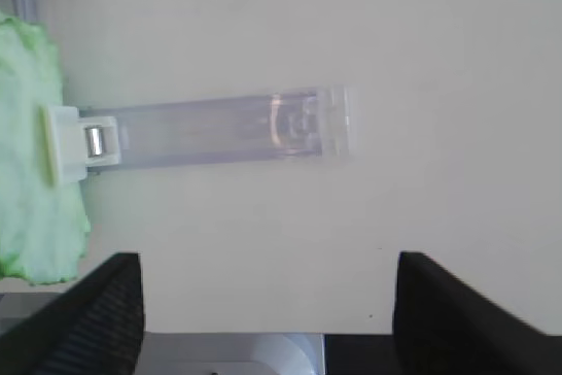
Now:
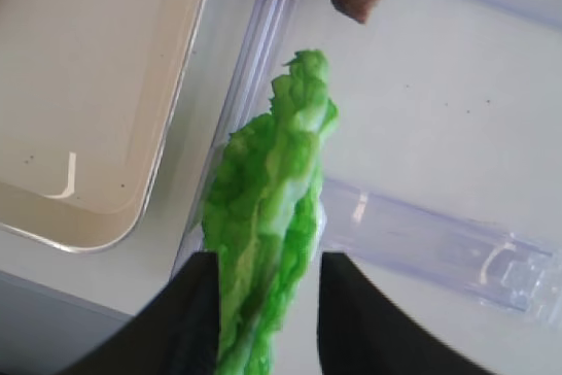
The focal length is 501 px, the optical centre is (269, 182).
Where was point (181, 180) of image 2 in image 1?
hidden
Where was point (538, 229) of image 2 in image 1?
[296, 77]
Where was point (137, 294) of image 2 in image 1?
hidden
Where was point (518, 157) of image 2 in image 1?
[248, 26]
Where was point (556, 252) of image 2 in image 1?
[321, 90]
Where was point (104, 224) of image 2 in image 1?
out of view
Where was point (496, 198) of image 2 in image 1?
[250, 67]
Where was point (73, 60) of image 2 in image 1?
out of view
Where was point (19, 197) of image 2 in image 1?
out of view
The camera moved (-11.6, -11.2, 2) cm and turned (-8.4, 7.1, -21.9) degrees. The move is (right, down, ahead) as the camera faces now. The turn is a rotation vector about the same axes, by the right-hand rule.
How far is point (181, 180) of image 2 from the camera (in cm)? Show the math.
Same point in image 1: hidden, so can't triangulate
Depth ≈ 24.4 cm
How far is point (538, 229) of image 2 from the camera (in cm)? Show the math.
Same point in image 1: (296, 77)
Lens distortion: small
Corrected for the turn = (296, 77) rotated by (8.4, -7.1, 21.9) degrees = (288, 6)
Parallax in x = 288 - 538 = -250 px
Pixels from centre = 288 - 269 = 19 px
Depth = (focal length × move right - pixels from centre × move ahead) / parallax = (501 × (-11.6) - 19 × 2) / (-250) = (-5811.6 - 38) / (-250) = -5849.6 / (-250) = 23.4 cm
